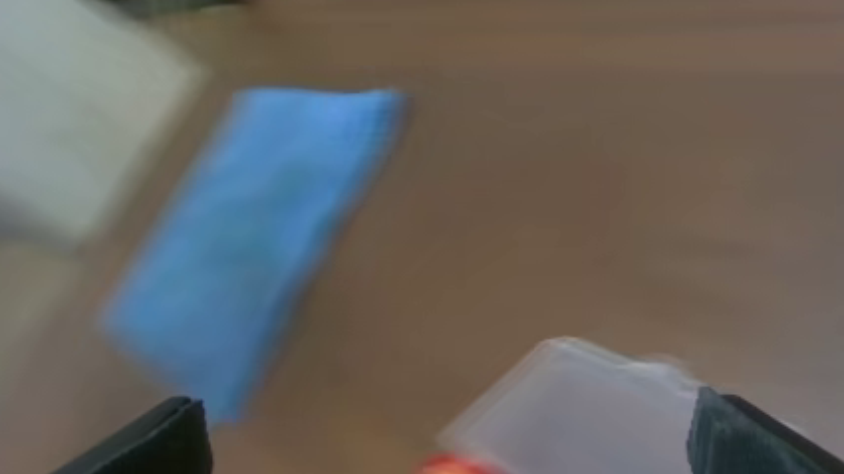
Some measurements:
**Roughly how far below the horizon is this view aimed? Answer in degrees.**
About 40°

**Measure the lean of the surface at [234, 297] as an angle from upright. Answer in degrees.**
About 89°

